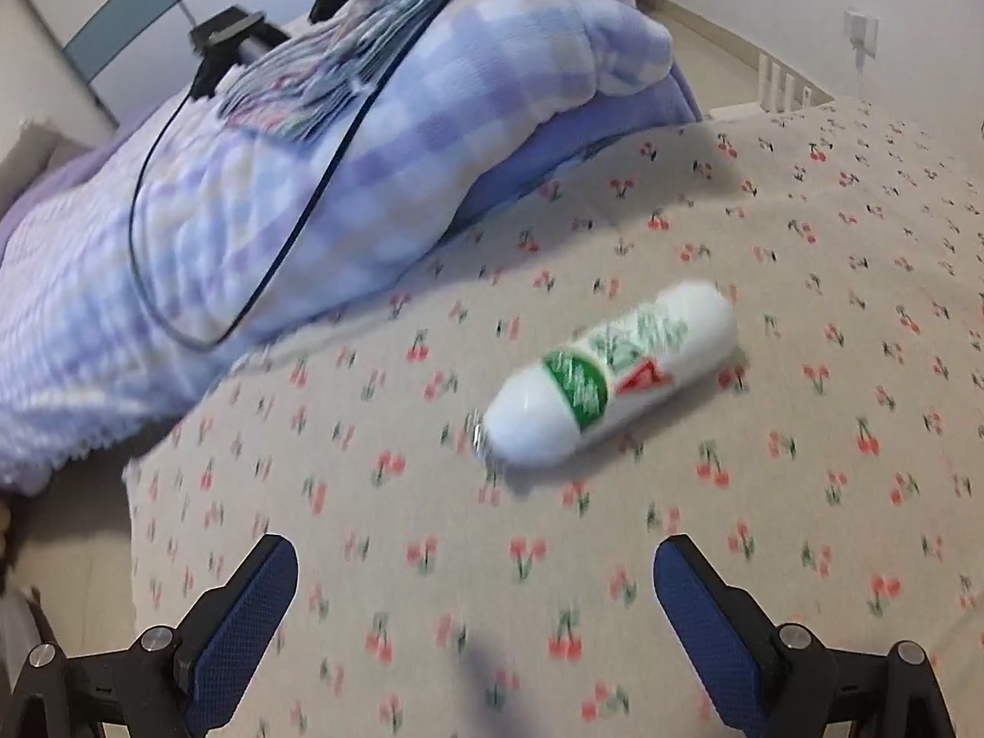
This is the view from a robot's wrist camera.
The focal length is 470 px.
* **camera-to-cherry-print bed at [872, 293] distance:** 0.182 meters
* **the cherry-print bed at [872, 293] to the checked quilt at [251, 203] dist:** 0.373 meters
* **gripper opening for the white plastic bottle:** 0.039 meters
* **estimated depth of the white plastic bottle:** 0.171 meters
